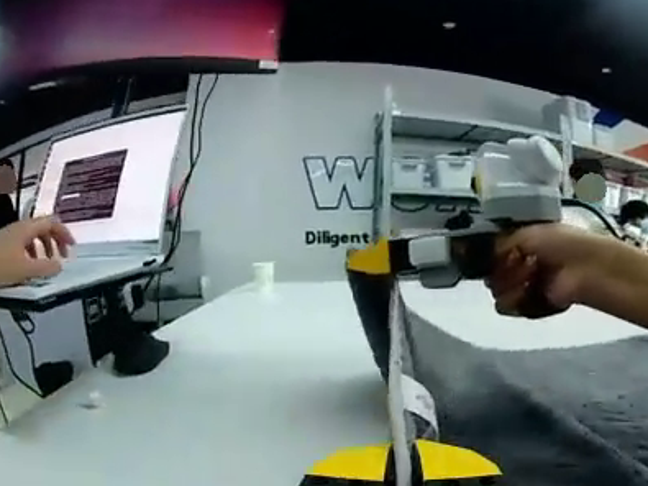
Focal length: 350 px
Please tell me the depth of pixel <397, 84> as seen from the camera. about 9.9 feet
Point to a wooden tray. wooden tray not visible
Depth comparison between pixel <473, 212> and the white tabletop at <196, 403>: which is farther? pixel <473, 212>
How far from the camera would you say pixel <368, 115> is? about 9.9 feet
